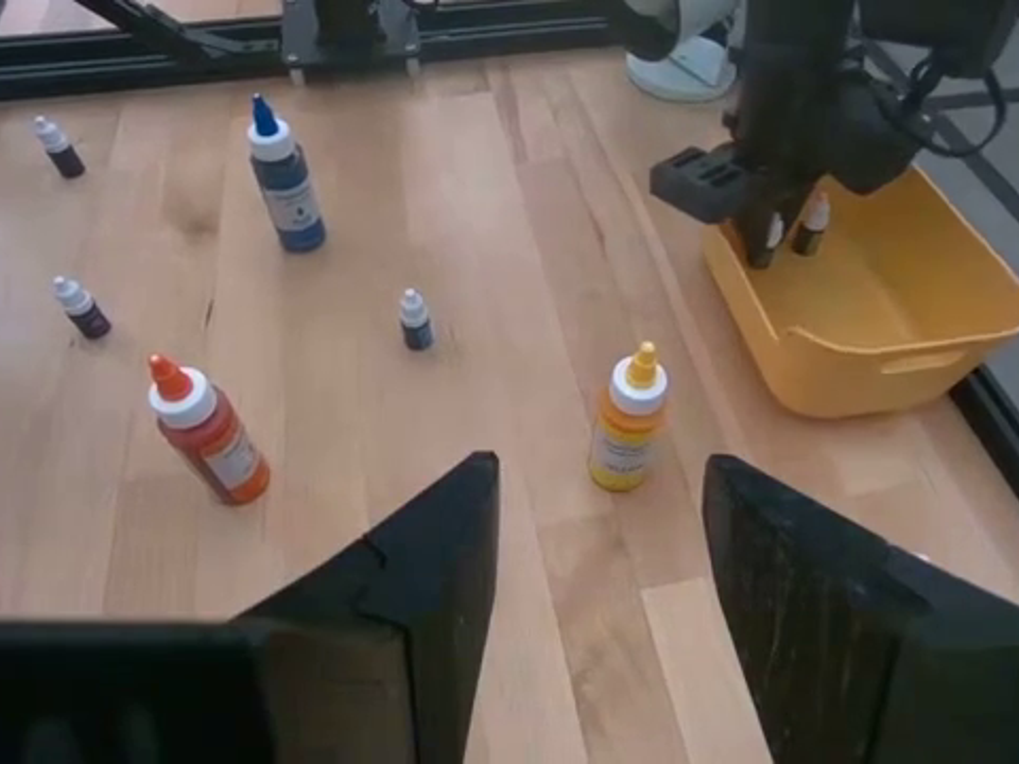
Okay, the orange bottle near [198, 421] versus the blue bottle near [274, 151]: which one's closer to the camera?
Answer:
The orange bottle
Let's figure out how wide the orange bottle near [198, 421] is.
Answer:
Around 3.3cm
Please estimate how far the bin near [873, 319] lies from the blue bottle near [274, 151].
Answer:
Around 42.3cm
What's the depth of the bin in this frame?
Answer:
Around 48.3cm
